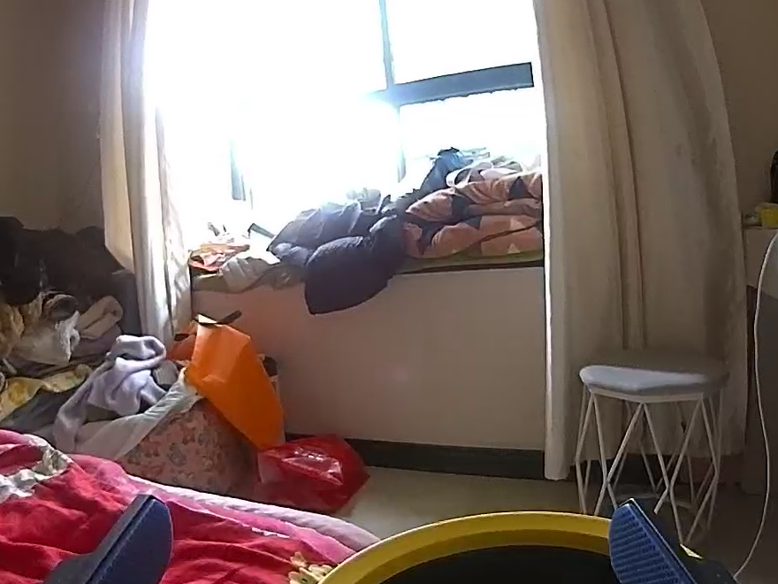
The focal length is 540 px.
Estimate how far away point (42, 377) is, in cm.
162.6
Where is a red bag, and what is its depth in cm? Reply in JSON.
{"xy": [318, 472], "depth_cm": 158.3}
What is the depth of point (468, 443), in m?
1.67
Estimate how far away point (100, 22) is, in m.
2.07
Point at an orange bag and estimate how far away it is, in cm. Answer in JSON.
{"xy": [225, 372], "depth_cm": 161.8}
